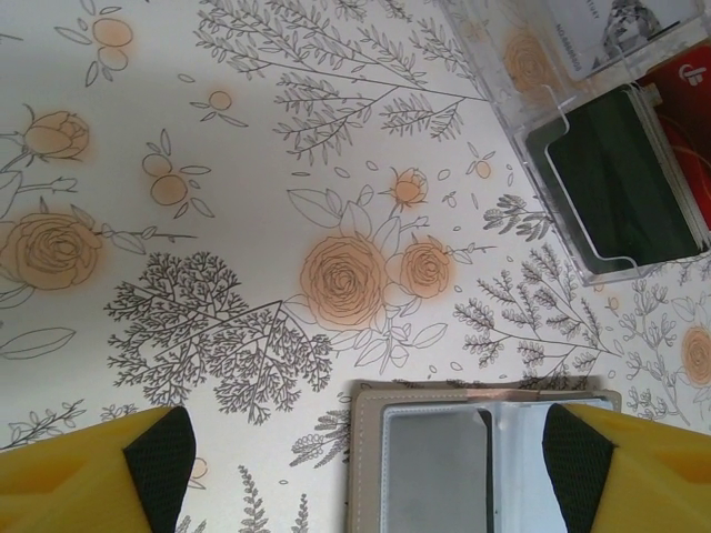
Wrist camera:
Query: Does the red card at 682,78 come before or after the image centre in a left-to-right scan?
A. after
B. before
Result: A
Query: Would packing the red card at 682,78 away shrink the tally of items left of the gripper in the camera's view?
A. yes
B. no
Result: B
